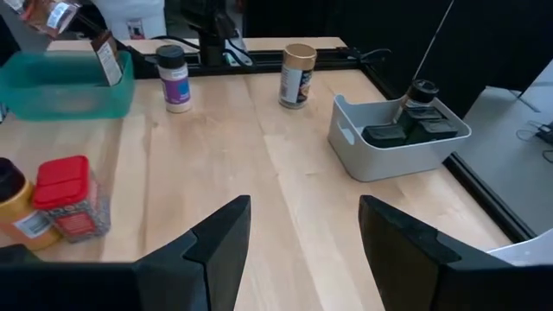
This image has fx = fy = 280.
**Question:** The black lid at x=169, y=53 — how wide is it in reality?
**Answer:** ~42 mm

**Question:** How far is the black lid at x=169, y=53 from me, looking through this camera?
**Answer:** ~446 mm

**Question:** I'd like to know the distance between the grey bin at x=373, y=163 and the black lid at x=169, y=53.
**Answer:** ~363 mm

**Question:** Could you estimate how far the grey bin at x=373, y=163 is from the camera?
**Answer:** ~416 mm

